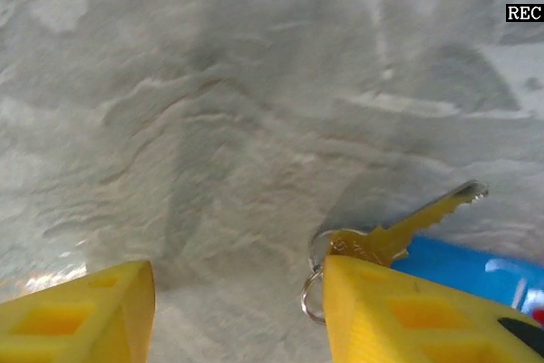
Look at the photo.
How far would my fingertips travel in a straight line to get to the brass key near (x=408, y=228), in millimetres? Approximately 41 millimeters
